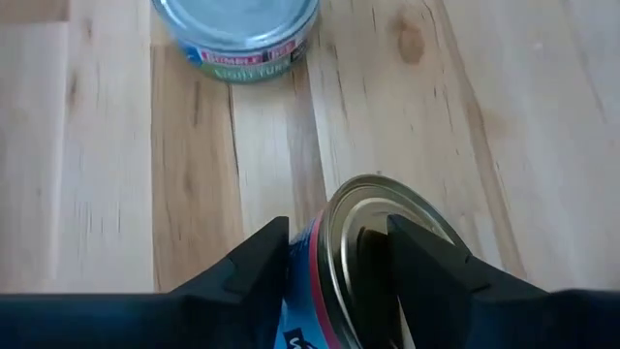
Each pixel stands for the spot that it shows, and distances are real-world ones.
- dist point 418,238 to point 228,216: 8.4 centimeters
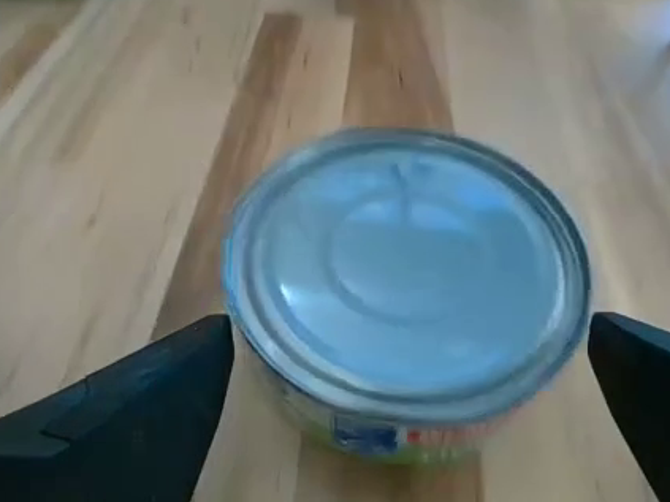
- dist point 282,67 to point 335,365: 16.5 centimeters
